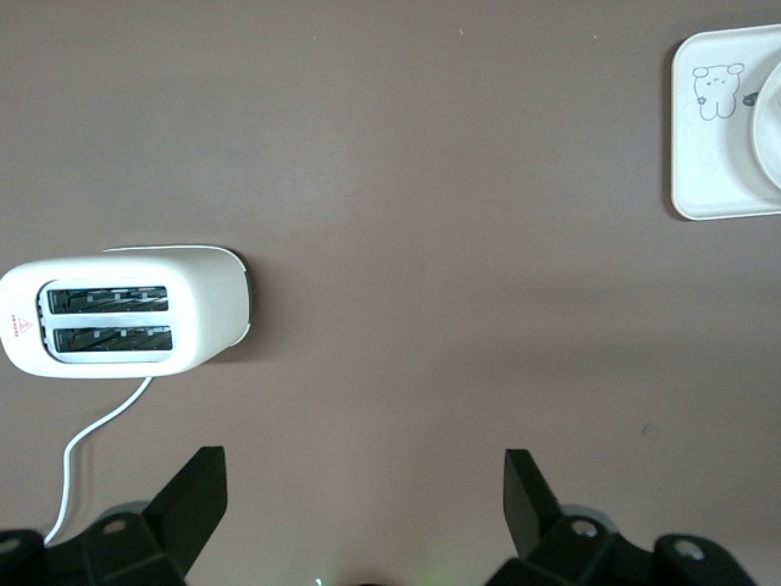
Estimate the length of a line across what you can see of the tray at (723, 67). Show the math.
Real size ≈ 22.0 cm
Opposite edges: (726, 31), (726, 216)
Apparent size = 216 - 31 = 185 px
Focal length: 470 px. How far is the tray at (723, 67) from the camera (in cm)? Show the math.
Depth = focal length · real size / apparent size = 470 · 22.0 / 185 = 55.9 cm
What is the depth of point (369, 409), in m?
0.650
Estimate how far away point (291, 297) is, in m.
0.630
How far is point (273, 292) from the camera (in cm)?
62.9
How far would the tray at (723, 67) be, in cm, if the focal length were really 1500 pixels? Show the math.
Depth = focal length · real size / apparent size = 1500 · 22.0 / 185 = 178.4 cm
